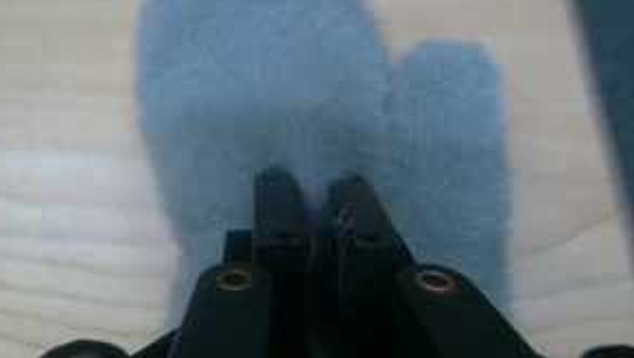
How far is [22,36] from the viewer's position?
0.596ft

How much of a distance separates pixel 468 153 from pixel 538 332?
4.3cm

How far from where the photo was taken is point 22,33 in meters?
0.182

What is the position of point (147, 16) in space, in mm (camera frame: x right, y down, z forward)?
(-67, -65, 182)

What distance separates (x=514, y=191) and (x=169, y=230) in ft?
0.326

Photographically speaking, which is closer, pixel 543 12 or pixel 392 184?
pixel 392 184

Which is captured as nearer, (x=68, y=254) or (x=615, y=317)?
(x=615, y=317)

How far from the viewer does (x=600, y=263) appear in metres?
0.130

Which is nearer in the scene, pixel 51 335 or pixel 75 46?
pixel 51 335

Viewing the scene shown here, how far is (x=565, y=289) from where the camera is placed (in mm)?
118

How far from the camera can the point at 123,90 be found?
17.0 centimetres

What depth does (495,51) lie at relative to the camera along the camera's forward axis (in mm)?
186

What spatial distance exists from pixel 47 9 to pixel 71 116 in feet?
0.197

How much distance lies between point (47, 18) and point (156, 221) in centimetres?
10.9

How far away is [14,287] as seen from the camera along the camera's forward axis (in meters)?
0.135

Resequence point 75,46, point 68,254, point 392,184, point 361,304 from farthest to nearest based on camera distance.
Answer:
point 75,46 > point 68,254 > point 392,184 > point 361,304

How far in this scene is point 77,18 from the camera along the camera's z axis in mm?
187

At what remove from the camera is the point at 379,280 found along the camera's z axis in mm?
77

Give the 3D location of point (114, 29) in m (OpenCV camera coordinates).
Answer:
(-0.082, -0.061, 0.185)

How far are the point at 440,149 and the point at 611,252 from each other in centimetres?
5.6

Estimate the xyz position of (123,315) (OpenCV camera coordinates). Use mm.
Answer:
(-57, 40, 133)

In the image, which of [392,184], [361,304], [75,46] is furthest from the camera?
[75,46]

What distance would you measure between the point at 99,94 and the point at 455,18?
0.140m
